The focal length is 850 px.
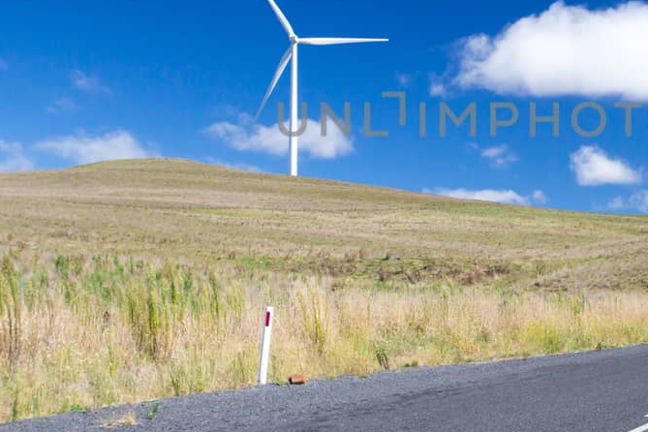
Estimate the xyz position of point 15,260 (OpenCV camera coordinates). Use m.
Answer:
(-9.53, 1.25, 30.02)

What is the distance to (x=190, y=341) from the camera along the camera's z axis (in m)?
14.0

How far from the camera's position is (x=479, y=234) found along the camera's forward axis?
69.1 m

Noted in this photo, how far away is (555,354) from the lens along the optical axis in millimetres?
16154

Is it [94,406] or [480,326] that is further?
[480,326]

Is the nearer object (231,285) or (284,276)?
(231,285)

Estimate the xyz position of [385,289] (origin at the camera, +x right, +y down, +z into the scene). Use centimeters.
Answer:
(217, 244, 2920)

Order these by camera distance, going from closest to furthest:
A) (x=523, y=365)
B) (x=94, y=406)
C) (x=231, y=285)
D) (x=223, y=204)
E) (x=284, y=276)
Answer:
(x=94, y=406), (x=523, y=365), (x=231, y=285), (x=284, y=276), (x=223, y=204)

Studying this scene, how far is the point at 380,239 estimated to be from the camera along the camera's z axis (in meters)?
61.6

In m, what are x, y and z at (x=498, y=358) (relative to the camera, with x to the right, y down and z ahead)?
(3.18, 2.58, 15.40)

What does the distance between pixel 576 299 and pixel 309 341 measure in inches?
458

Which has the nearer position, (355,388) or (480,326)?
(355,388)

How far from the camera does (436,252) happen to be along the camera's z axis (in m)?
55.7

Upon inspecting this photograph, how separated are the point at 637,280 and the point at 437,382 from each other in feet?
111

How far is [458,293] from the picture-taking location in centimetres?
2294

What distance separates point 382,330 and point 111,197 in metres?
67.1

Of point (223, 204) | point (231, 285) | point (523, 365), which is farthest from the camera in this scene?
point (223, 204)

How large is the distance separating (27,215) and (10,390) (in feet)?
161

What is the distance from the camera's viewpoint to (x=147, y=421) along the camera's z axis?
30.7 ft

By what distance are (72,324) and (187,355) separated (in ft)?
5.40

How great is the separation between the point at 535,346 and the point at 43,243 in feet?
93.5

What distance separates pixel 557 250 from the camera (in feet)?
197

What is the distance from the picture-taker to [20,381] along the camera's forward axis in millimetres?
11429
